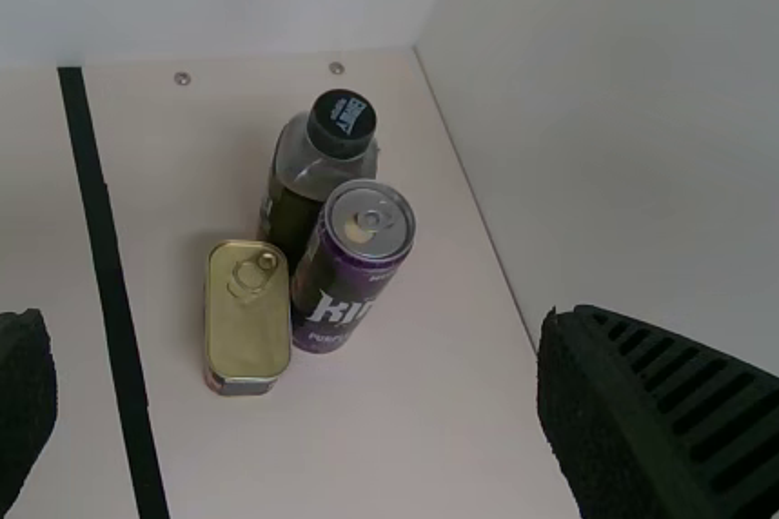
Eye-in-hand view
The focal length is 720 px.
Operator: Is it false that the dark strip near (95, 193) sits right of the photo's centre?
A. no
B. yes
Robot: B
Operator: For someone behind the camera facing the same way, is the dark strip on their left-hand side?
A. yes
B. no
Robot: A
